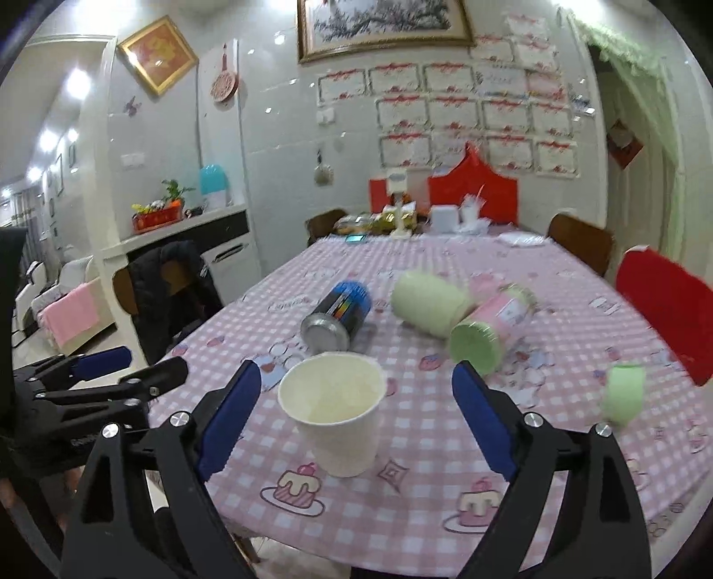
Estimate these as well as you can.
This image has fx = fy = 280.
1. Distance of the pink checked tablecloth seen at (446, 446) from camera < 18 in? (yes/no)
yes
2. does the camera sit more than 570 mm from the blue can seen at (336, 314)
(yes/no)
no
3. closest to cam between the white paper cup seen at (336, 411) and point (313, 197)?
the white paper cup seen at (336, 411)
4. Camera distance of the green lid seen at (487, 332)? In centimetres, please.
25.5 cm
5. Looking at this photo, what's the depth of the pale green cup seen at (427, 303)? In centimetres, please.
34.8 cm
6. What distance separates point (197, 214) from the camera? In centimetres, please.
134.7 cm
